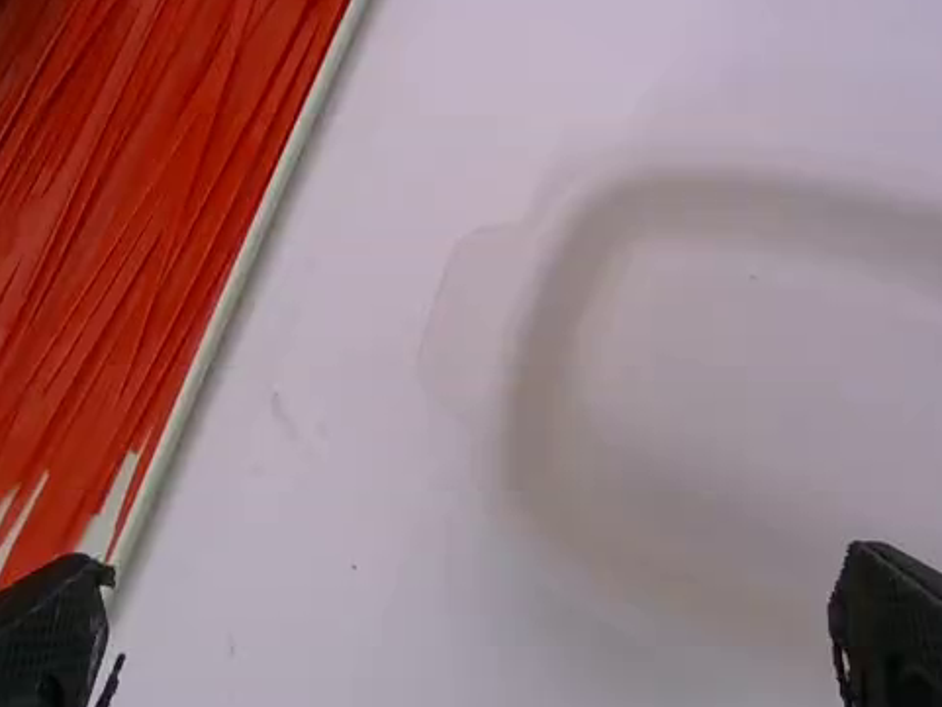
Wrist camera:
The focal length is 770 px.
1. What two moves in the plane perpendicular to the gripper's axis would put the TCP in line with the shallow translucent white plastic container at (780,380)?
10.1 cm right, 5.8 cm down.
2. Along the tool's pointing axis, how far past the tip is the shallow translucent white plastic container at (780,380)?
About 14.7 cm.
